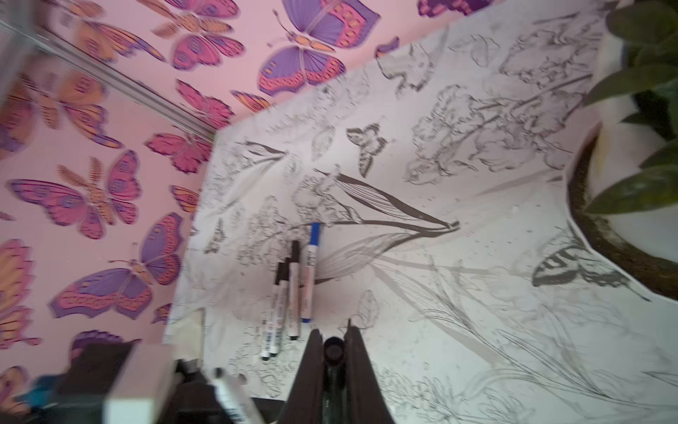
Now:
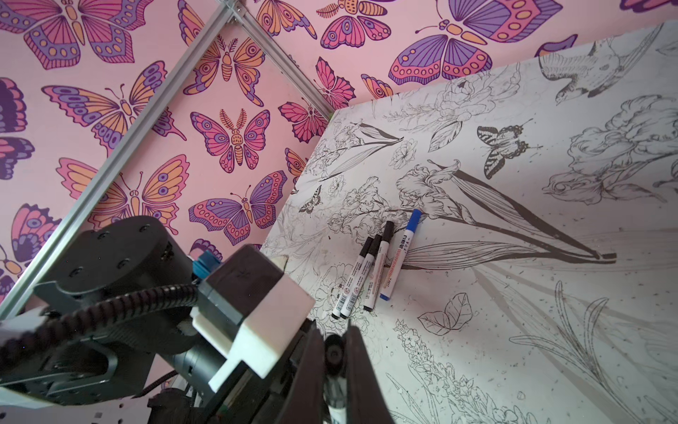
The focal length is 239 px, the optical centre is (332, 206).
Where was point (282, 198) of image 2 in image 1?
[182, 243]
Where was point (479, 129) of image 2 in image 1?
[347, 132]
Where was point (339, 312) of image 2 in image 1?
[268, 352]
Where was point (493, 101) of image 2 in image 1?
[352, 103]
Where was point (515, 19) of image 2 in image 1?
[349, 28]
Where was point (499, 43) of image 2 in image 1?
[344, 49]
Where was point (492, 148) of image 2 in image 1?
[361, 148]
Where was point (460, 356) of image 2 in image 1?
[378, 351]
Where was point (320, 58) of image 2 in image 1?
[178, 81]
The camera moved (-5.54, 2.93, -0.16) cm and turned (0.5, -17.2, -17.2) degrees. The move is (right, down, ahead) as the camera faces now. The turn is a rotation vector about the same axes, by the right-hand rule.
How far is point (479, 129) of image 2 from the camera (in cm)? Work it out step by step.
Same point in image 1: (347, 132)
Lens distortion: small
With the camera's turn undone = (347, 132) rotated by (-0.5, 17.2, 17.2) degrees = (445, 148)
Shift in x = 445 − 479 = -34 px
Pixels from centre = 445 − 332 = 113 px
Depth = (focal length × move right − pixels from centre × move ahead) ÷ shift = (239 × (-5.54) − 113 × (-0.16)) ÷ (-34) = (-1324.06 − (-18.08)) ÷ (-34) = -1305.98 ÷ (-34) = 38.4 cm
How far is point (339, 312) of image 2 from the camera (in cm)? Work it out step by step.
Same point in image 1: (268, 352)
Lens distortion: small, but non-square pixels can throw off triangulation
Depth by eye ≈ 38.2 cm
